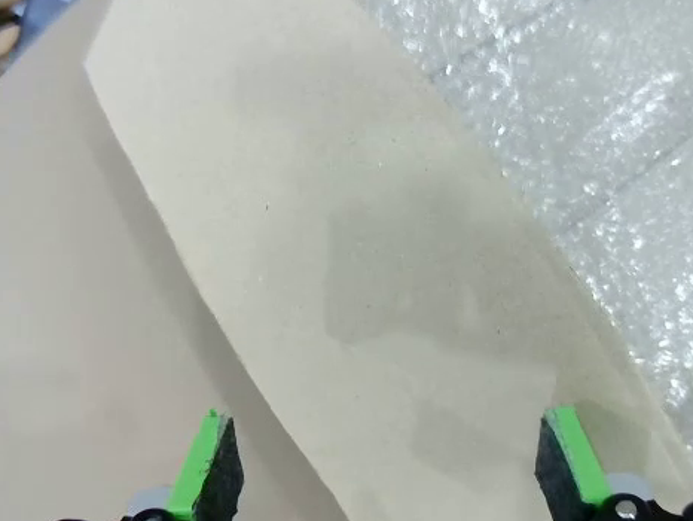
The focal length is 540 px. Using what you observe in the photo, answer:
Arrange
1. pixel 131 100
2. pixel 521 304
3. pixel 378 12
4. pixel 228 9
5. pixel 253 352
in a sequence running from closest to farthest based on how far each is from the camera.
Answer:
1. pixel 521 304
2. pixel 228 9
3. pixel 253 352
4. pixel 131 100
5. pixel 378 12

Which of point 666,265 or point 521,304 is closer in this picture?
point 521,304

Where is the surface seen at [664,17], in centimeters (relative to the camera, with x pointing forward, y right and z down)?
(22.7, 16.4, -12.9)

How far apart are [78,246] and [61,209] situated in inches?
1.07

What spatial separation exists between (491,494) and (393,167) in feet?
0.357

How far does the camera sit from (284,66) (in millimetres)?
176

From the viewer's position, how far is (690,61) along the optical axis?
0.222 meters

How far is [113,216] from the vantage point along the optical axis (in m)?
0.276

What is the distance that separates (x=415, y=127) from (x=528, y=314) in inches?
2.45

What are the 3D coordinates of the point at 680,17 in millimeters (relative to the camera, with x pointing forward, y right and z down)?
(225, 174, -130)

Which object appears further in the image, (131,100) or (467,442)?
(131,100)

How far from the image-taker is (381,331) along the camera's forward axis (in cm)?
17.3

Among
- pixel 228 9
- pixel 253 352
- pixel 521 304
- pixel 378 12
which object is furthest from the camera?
pixel 378 12

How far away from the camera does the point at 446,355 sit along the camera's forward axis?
16.0 cm

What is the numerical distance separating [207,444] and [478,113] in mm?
190

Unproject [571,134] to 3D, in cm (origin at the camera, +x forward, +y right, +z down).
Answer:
(23.1, 10.4, -5.9)

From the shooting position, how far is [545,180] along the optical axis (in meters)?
0.230

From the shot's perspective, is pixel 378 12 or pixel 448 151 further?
pixel 378 12

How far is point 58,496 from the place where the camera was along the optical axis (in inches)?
10.44

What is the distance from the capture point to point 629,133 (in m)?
0.225

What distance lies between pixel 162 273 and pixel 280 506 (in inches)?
5.14

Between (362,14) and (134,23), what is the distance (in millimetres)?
127

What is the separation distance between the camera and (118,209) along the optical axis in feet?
0.906
